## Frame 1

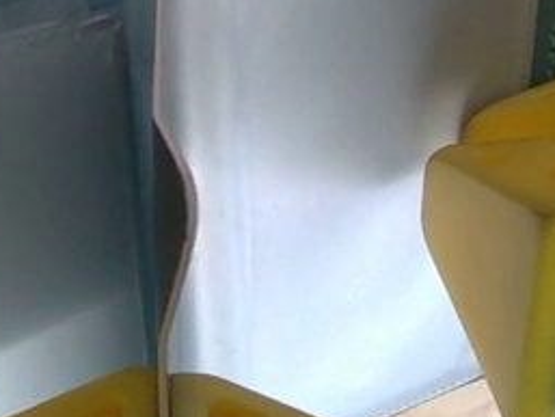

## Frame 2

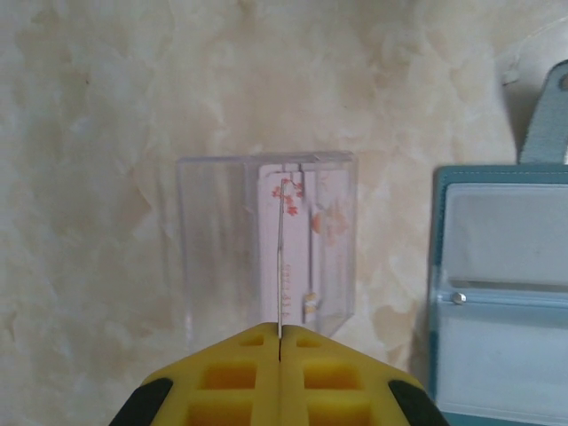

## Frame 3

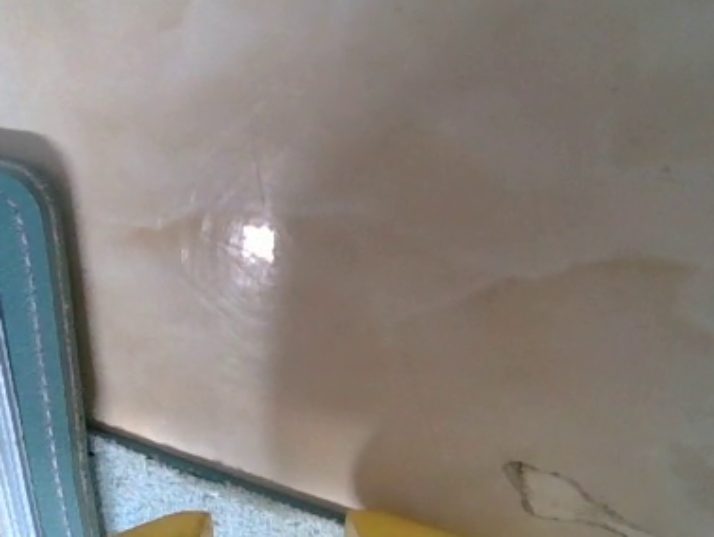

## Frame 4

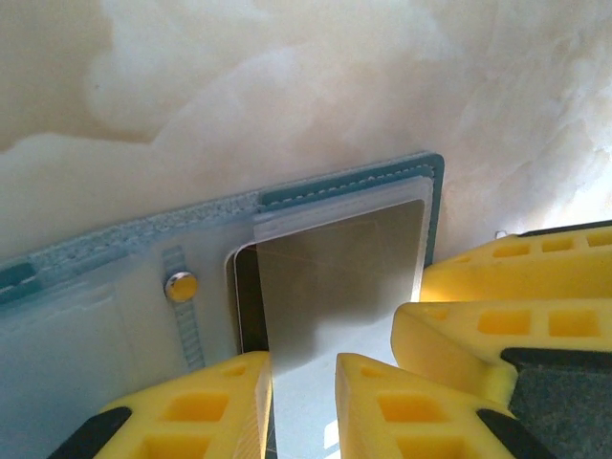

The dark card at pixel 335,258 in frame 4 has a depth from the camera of 3.9 inches.
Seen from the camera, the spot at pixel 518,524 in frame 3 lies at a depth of 3.4 inches.
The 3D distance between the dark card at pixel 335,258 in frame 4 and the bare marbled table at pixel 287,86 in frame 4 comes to 1.8 inches.
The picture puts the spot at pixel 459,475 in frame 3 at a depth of 3.4 inches.
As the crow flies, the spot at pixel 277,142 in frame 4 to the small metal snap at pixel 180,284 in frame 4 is 1.4 inches.
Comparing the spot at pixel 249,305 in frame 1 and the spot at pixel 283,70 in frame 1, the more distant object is the spot at pixel 249,305 in frame 1.
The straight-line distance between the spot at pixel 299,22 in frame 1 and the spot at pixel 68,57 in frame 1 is 1.3 inches.
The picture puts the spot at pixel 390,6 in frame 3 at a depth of 2.5 inches.
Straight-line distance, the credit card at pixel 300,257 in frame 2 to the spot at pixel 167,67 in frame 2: 5.8 inches.
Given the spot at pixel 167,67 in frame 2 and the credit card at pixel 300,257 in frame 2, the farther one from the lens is the spot at pixel 167,67 in frame 2.
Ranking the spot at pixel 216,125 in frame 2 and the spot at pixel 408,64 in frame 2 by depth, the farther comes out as the spot at pixel 216,125 in frame 2.
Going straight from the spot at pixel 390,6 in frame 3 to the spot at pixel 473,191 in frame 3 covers 0.7 inches.
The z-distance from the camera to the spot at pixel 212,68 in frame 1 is 4.5 inches.
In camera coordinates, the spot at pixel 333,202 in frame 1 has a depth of 5.4 inches.
